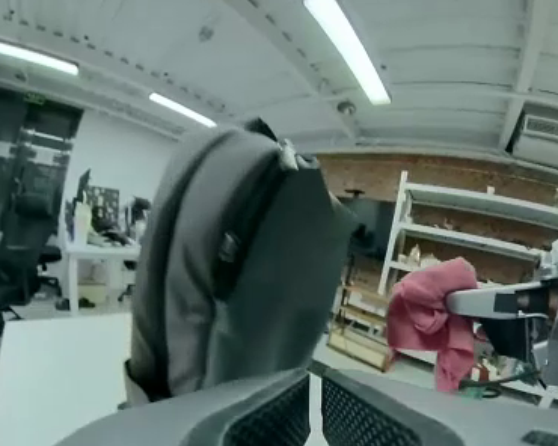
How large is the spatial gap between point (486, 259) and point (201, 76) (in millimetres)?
4379

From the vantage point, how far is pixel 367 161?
332.7 centimetres

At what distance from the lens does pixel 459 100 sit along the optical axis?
195.2 centimetres

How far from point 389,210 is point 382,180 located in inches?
27.20

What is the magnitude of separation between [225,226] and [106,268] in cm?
293.1

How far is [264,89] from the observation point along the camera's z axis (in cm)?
307.3

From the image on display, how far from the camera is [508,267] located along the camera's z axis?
1800 mm

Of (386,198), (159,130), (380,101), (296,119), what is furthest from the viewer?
(159,130)

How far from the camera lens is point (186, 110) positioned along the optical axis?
3.248 m

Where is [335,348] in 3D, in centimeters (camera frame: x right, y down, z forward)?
(57.3, 133.3, 212.8)

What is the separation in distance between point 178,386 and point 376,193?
11.100 feet

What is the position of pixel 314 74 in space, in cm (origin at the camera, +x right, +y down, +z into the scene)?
(34.7, -169.9, 240.3)

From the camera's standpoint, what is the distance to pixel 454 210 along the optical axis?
7.798 feet

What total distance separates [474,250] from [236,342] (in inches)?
120.14

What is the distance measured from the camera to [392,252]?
7.618ft

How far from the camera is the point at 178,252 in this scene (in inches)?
5.98

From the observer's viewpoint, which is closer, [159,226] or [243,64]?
[159,226]

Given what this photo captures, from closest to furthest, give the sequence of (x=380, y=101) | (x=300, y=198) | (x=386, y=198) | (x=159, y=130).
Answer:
(x=300, y=198), (x=380, y=101), (x=386, y=198), (x=159, y=130)

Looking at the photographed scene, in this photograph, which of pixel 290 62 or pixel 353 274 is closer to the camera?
pixel 290 62

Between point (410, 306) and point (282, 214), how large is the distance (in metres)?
0.191

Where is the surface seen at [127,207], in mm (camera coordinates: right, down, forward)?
(-1784, -225, 2542)

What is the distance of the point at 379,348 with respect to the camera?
6.335 ft

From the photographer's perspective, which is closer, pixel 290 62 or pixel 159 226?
pixel 159 226
